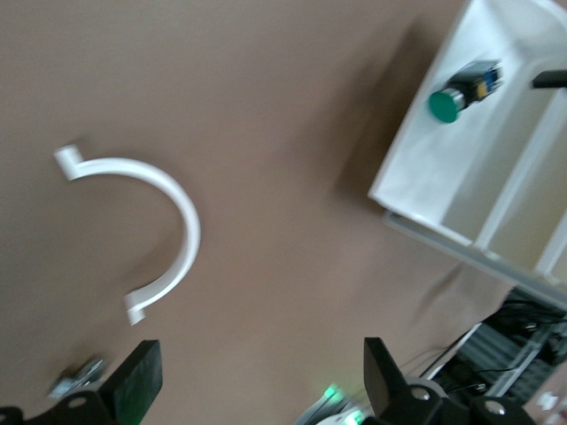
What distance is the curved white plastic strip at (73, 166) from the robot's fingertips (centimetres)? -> 25.2 centimetres
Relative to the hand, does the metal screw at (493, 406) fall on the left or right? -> Right
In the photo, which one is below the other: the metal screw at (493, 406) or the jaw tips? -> The metal screw at (493, 406)
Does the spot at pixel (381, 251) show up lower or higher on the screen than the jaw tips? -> Higher
